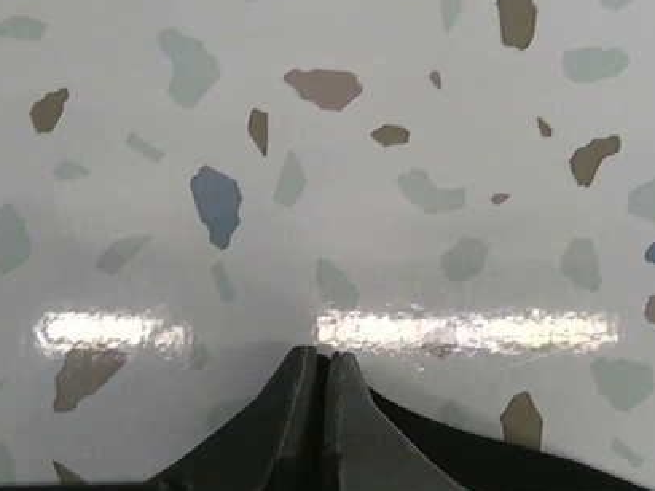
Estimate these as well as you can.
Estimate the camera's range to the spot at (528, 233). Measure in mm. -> Close to 173mm.
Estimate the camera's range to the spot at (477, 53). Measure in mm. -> Close to 178mm.
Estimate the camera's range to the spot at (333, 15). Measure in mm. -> Close to 175mm.
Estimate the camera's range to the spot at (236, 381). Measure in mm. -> Close to 161mm.
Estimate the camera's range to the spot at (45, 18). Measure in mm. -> Close to 166mm.
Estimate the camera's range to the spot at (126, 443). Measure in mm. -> Close to 157mm.
